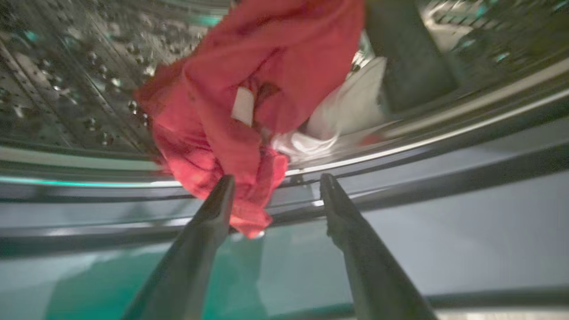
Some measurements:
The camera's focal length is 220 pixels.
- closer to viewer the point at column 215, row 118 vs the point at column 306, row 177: the point at column 215, row 118
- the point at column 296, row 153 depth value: 5.9 in
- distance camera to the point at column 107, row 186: 4.8 in
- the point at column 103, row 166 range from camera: 4.8 in
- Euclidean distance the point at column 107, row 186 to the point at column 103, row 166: 0.5 in
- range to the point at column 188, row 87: 5.0 in
